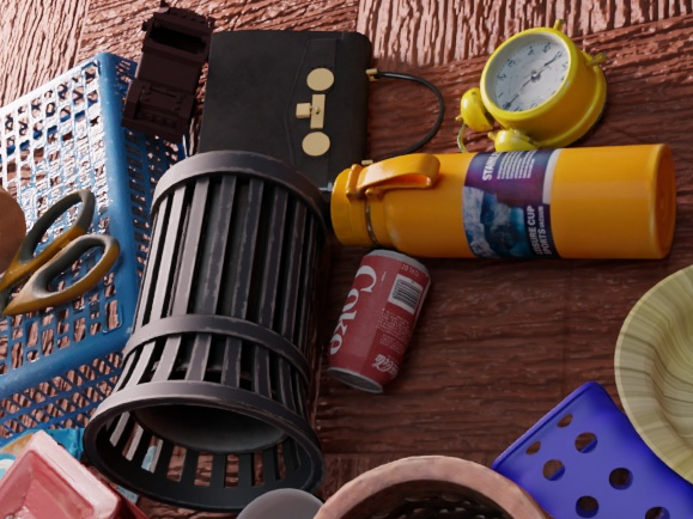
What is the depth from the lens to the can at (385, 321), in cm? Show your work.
Edges: (402, 253), (353, 387)
Real size parallel to the image plane ≈ 10.5 cm
Size in the image = √((402 − 353)² + (387 − 253)²) = 143 px
Focal length ≈ 1100 px
Depth = focal length × real size / size in the image = 1100 × 10.5 / 143 = 80.8 cm
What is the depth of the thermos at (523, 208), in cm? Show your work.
Edges: (329, 202), (675, 202)
Real size parallel to the image plane ≈ 24.4 cm
Size in the image = 675 − 329 = 346 px
Depth = focal length × real size / size in the image = 1100 × 24.4 / 346 = 77.6 cm
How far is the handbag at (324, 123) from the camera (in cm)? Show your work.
Edges: (201, 112), (443, 112)
Real size parallel to the image plane ≈ 20.2 cm
Size in the image = 443 − 201 = 242 px
Depth = focal length × real size / size in the image = 1100 × 20.2 / 242 = 91.8 cm
